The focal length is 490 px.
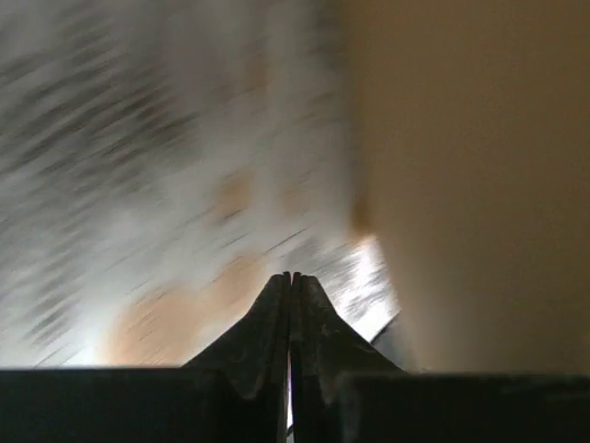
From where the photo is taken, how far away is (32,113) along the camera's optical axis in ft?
0.372

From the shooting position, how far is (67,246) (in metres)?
0.130

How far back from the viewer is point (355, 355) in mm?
84

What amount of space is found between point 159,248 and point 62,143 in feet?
0.155

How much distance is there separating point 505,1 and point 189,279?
130 mm

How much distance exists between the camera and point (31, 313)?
127mm

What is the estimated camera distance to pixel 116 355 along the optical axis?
0.154 metres

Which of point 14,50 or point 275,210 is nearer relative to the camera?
point 14,50

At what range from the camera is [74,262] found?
0.133 m

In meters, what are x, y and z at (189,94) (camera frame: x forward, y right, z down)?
(0.149, -0.032, -0.039)

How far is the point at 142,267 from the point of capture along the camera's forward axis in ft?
0.504

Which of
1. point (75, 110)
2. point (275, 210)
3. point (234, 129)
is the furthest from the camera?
point (275, 210)

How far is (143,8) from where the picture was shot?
0.422ft

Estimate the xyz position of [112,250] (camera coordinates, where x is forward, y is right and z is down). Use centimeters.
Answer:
(14.2, -5.3, 0.9)

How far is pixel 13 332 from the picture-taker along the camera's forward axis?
12.4 centimetres

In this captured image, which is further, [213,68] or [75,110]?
[213,68]

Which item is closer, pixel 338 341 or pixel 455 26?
pixel 338 341

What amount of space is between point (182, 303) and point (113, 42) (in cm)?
8.9

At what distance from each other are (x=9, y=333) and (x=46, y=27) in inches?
2.96

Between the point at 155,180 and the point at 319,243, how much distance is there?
0.112 metres

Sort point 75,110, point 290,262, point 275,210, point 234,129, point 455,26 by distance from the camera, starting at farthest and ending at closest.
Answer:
point 290,262, point 275,210, point 234,129, point 455,26, point 75,110

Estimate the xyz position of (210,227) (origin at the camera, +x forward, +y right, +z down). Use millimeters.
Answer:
(174, -30, 2)

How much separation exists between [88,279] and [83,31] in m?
0.066
